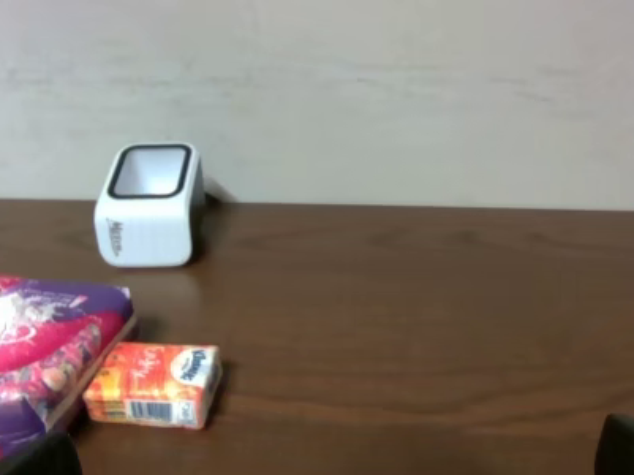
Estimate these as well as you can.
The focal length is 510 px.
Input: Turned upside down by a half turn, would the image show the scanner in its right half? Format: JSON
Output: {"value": "yes"}
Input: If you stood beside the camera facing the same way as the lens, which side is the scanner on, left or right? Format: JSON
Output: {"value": "left"}
